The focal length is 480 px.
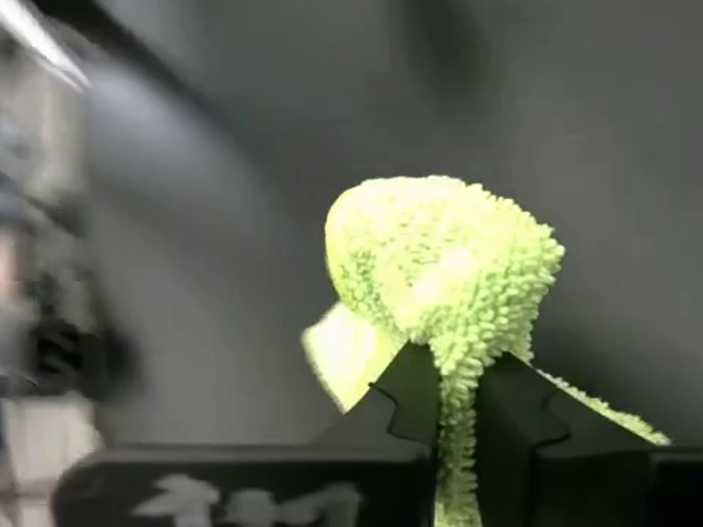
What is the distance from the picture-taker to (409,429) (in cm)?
6.1

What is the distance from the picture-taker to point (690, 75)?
17.8cm

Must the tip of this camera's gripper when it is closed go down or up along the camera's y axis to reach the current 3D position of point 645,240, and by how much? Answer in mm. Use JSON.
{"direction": "up", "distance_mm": 28}

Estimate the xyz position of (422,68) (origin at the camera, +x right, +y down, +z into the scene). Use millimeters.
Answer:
(39, -106, 256)

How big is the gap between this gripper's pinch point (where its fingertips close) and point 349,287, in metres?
0.027

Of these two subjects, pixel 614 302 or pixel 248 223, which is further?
pixel 248 223

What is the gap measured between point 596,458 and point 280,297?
232 millimetres

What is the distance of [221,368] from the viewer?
275 mm

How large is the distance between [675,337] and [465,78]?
157 mm

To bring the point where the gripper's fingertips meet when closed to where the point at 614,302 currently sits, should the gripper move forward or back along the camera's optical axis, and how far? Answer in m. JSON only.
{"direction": "forward", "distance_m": 0.064}

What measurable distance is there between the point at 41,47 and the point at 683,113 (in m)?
0.557

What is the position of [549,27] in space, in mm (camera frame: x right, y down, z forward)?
(96, -114, 220)

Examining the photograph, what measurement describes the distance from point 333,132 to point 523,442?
244 mm

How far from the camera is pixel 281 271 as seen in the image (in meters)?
0.271

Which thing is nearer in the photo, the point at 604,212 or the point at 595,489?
the point at 595,489

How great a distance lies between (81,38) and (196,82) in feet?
0.703

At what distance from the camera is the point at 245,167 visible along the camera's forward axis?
0.312 metres

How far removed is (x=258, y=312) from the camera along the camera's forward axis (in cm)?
27.1

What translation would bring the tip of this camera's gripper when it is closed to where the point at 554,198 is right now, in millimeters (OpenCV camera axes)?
(65, -47, 88)

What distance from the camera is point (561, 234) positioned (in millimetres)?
190

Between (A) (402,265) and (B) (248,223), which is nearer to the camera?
(A) (402,265)

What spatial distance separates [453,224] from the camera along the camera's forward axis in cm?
9.5

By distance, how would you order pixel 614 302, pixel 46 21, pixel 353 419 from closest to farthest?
pixel 353 419 → pixel 614 302 → pixel 46 21

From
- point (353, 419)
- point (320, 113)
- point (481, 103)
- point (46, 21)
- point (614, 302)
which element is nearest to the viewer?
point (353, 419)

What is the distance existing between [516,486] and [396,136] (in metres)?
0.214

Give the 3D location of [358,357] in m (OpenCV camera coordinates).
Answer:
(0.002, 0.024, 0.119)

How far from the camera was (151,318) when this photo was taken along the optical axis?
0.322 metres
